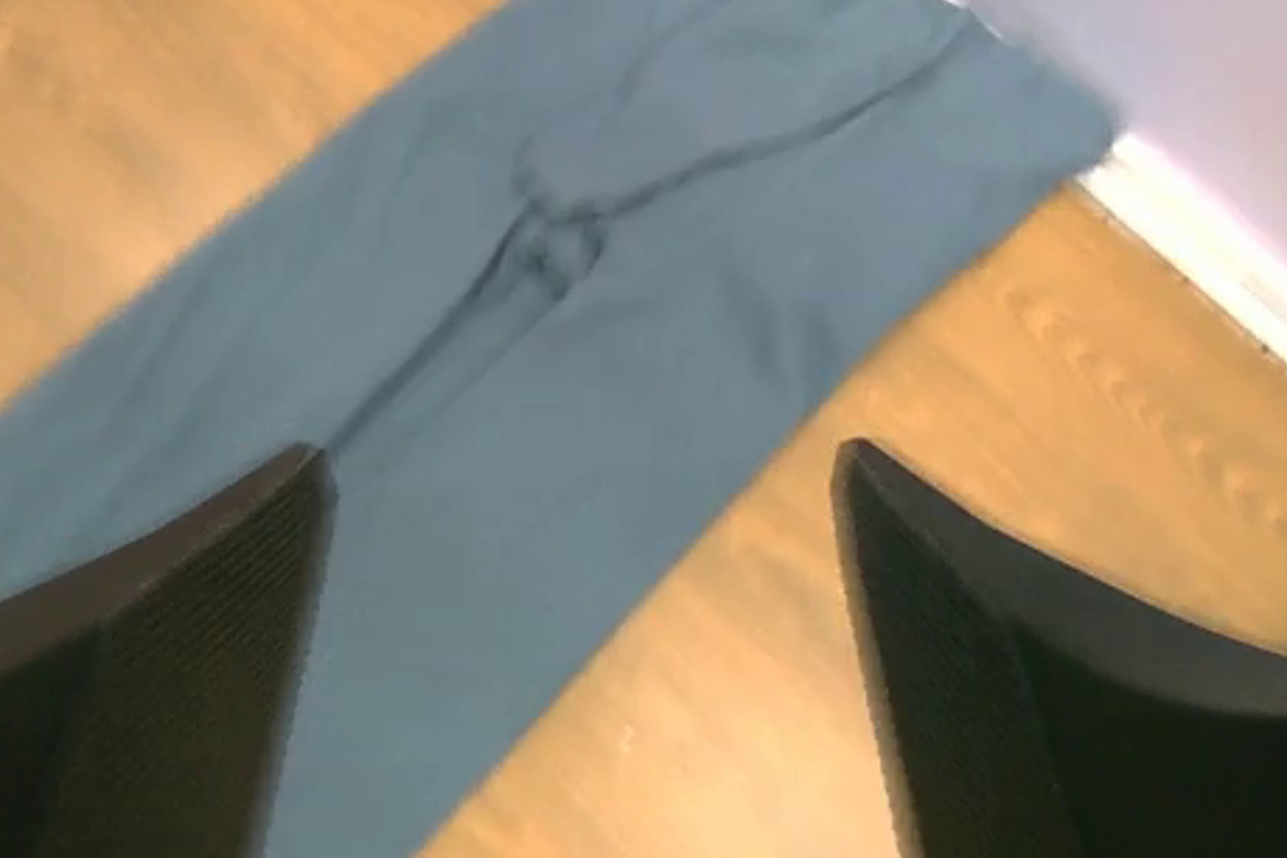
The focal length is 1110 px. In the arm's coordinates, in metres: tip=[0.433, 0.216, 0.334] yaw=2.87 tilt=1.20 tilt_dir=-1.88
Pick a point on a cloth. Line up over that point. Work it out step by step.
Cloth: at (570, 278)
Spot straight below the gripper: (536, 616)
Error right in the picture ~ 0.013 m
Error up in the picture ~ 0.145 m
Picture right, in the arm's axes = (cos(yaw), sin(yaw)) = (cos(2.87), sin(2.87)) = (-0.963, 0.268)
Picture up, in the arm's axes = (-sin(yaw), cos(yaw)) = (-0.268, -0.963)
Move = error right * picture right + error up * picture up = 0.013 * (-0.963, 0.268) + 0.145 * (-0.268, -0.963) = (-0.051, -0.136) m
Goal = tip + move = (0.433, 0.216) + (-0.051, -0.136) = (0.382, 0.080) m
Distance to move = sqrt((-0.051)**2 + (-0.136)**2) = 0.145 m
Lined up to begin with (within 0.02 m)? 0.145 >= 0.02, so no
